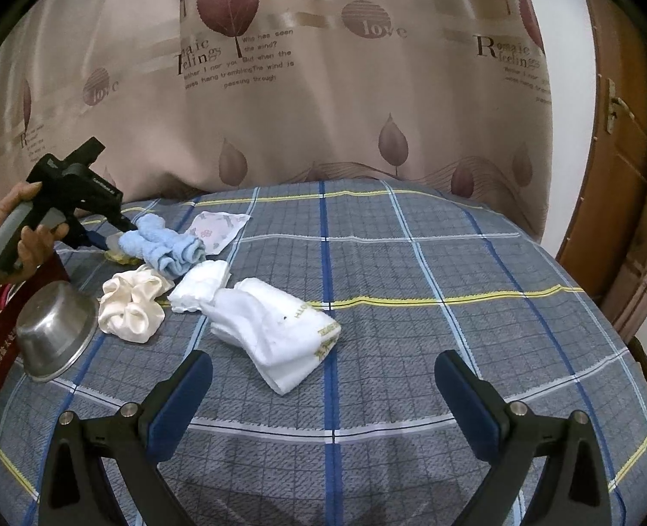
The z-distance from the camera to the leaf-print curtain at (325, 90) is 330 mm.
In this image, the depth of the blue towel at (166, 241) is roughly 224 mm.
The segment joining the checked tablecloth at (454, 327) and the small white cloth at (200, 286) has a length of 218 mm.
Along the camera's viewing axis, the checked tablecloth at (454, 327) is 193 mm out.
From the look of it, the small white cloth at (200, 286) is 213 mm from the camera.
The range from the camera to the surface at (406, 94) is 357 mm.
